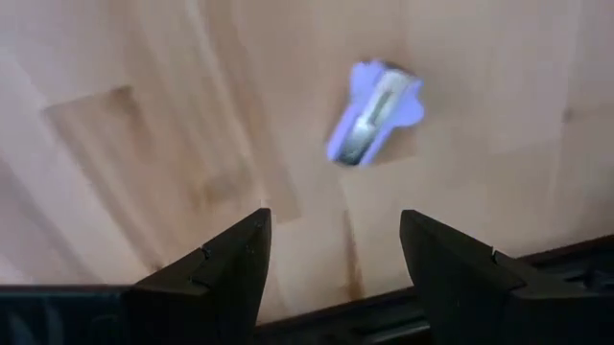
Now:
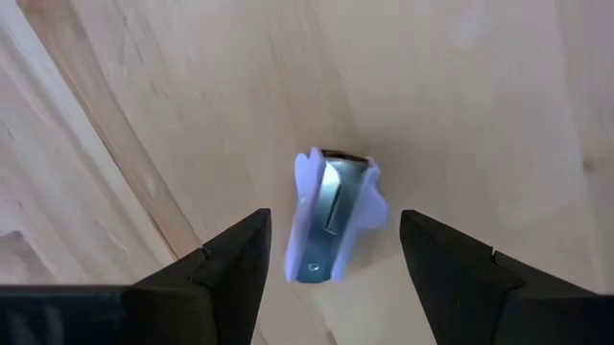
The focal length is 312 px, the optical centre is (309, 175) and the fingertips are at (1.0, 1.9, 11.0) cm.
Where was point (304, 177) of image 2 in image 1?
[360, 81]
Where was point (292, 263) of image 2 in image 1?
[334, 147]
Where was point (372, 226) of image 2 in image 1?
[406, 125]
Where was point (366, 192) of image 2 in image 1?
[406, 99]
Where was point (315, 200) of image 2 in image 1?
[366, 100]
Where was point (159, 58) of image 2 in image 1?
out of view
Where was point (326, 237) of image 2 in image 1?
[366, 130]
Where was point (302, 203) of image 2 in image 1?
[353, 102]
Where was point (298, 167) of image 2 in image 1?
[356, 73]
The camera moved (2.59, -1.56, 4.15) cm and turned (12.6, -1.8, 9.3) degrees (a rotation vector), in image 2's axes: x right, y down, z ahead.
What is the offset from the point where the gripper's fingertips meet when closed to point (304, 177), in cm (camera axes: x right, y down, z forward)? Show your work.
Same point in image 1: (360, 81)
Lens distortion: small
Corrected for the turn = (360, 81) rotated by (-12.6, 1.8, -9.3) degrees = (358, 144)
Disparity in x = 358 - 304 = 54 px
Pixels from centre = 358 - 309 = 49 px
Depth = (focal length * move right - pixels from centre * move ahead) / disparity = (312 * 2.59 - 49 * 4.15) / 54 = (808.08 - 203.35) / 54 = 604.73 / 54 = 11.2 cm
Right of the camera = (x - centre x) * depth / focal length = (304 - 309) * 11.2 / 312 = -0.2 cm
Down from the camera = (y - centre y) * depth / focal length = (177 - 175) * 11.2 / 312 = 0.1 cm
Offset = (right, down, depth) - fingertips = (-0.2, 0.1, 11.2) - (1.0, 1.9, 11.0) = (-1.2, -1.8, 0.2) cm
If I closed now, would that point be between the fingertips? maybe
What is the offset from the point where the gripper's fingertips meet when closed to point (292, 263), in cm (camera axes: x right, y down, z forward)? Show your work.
Same point in image 1: (334, 147)
Lens distortion: small
Corrected for the turn = (334, 147) rotated by (-12.6, 1.8, -9.3) degrees = (345, 211)
Disparity in x = 345 - 292 = 53 px
Pixels from centre = 345 - 309 = 36 px
Depth = (focal length * move right - pixels from centre * move ahead) / disparity = (312 * 2.59 - 36 * 4.15) / 53 = (808.08 - 149.4) / 53 = 658.68 / 53 = 12.4 cm
Right of the camera = (x - centre x) * depth / focal length = (292 - 309) * 12.4 / 312 = -0.7 cm
Down from the camera = (y - centre y) * depth / focal length = (263 - 175) * 12.4 / 312 = 3.5 cm
Offset = (right, down, depth) - fingertips = (-0.7, 3.5, 12.4) - (1.0, 1.9, 11.0) = (-1.7, 1.6, 1.4) cm
If I closed now, would that point be between the fingertips? no
